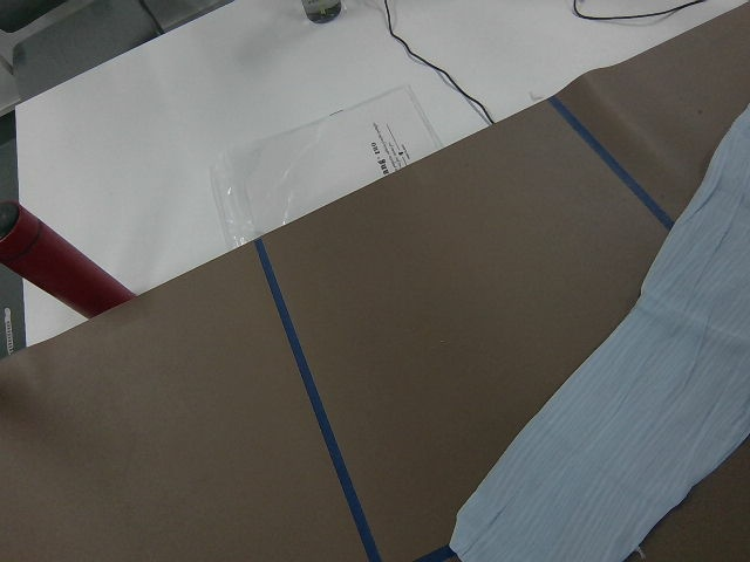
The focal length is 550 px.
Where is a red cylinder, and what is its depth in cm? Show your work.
Pixel: (32, 248)
Edges: (38, 285), (70, 245)
Span in pixels = sqrt((70 - 38)^2 + (285 - 245)^2) = 51 px
Physical span: about 5.9 cm
Distance from the camera = focal length * physical span / span in pixels = 550 * 5.9 / 51 = 63.6 cm
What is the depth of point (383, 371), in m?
0.543
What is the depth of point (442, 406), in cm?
51.4
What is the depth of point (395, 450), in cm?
50.4
